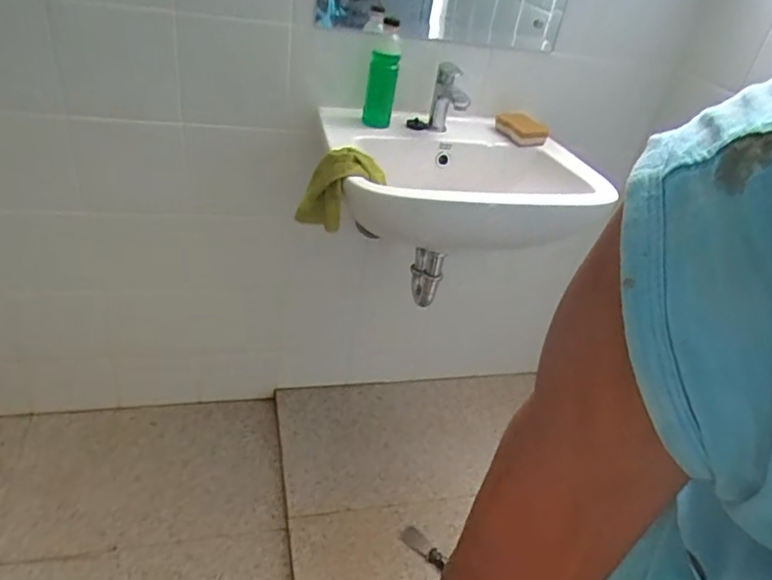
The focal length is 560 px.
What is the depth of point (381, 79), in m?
1.038
